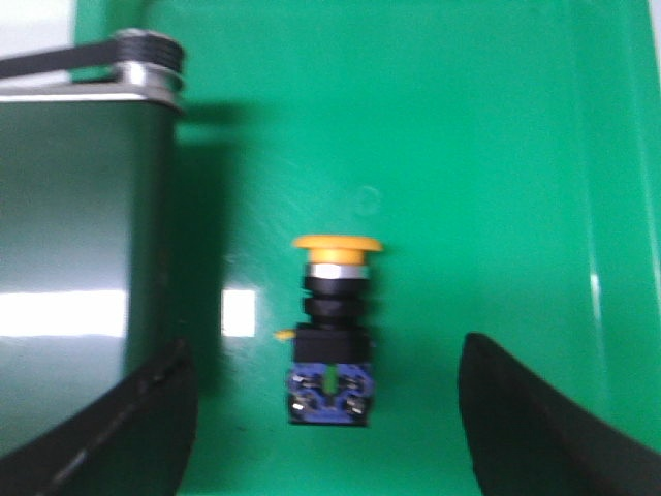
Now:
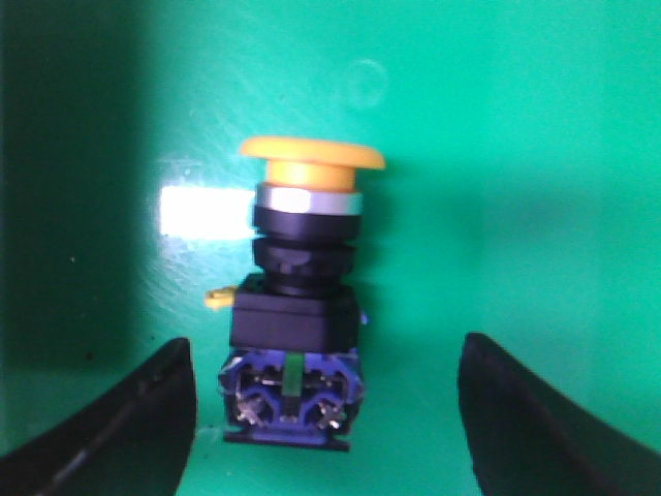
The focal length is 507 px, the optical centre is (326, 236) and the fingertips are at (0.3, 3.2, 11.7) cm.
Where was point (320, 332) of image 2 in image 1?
[347, 349]
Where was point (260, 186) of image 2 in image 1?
[307, 264]
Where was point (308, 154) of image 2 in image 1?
[335, 243]
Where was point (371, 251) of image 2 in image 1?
[375, 305]
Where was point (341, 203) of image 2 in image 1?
[357, 271]
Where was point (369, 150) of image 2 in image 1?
[372, 239]
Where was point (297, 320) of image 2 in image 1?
[333, 343]
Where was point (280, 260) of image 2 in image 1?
[321, 308]
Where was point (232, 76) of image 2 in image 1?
[284, 201]
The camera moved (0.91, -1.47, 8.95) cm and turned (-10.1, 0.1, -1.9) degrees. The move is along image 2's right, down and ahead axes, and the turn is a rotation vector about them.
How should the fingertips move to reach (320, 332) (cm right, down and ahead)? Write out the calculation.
Same point in image 1: (347, 349)
Lens distortion: small
With the camera's turn undone = (347, 349) rotated by (10.1, -0.1, 1.9) degrees = (343, 258)
Parallax in y = 258 − 332 = -74 px
Pixels from centre = 258 − 236 = 22 px
Depth = (focal length × move down − pixels from centre × move ahead) ÷ parallax = (507 × (-1.47) − 22 × 8.95) ÷ (-74) = (-745.29 − 196.9) ÷ (-74) = -942.19 ÷ (-74) = 12.7 cm
Right of the camera = (x − centre x) × depth ÷ focal length = (320 − 326) × 12.7 ÷ 507 = -0.2 cm
Down from the camera = (y − centre y) × depth ÷ focal length = (332 − 236) × 12.7 ÷ 507 = 2.4 cm
Offset = (right, down, depth) − fingertips = (-0.2, 2.4, 12.7) − (0.3, 3.2, 11.7) = (-0.5, -0.8, 1.0) cm
Would closing now pinch that exact spot? maybe
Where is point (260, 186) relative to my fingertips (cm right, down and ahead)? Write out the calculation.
Same point in image 1: (307, 264)
Lens distortion: small
With the camera's turn undone = (307, 264) rotated by (10.1, -0.1, 1.9) degrees = (307, 174)
Parallax in x = 307 − 260 = 47 px
Pixels from centre = 307 − 326 = -19 px
Depth = (focal length × move right − pixels from centre × move ahead) ÷ parallax = (507 × 0.91 − (-19) × 8.95) ÷ 47 = (461.37 − (-170.05)) ÷ 47 = 631.42 ÷ 47 = 13.4 cm
Right of the camera = (x − centre x) × depth ÷ focal length = (260 − 326) × 13.4 ÷ 507 = -1.7 cm
Down from the camera = (y − centre y) × depth ÷ focal length = (186 − 236) × 13.4 ÷ 507 = -1.3 cm
Offset = (right, down, depth) − fingertips = (-1.7, -1.3, 13.4) − (0.3, 3.2, 11.7) = (-2.0, -4.5, 1.7) cm
Would closing now pinch that exact spot? no
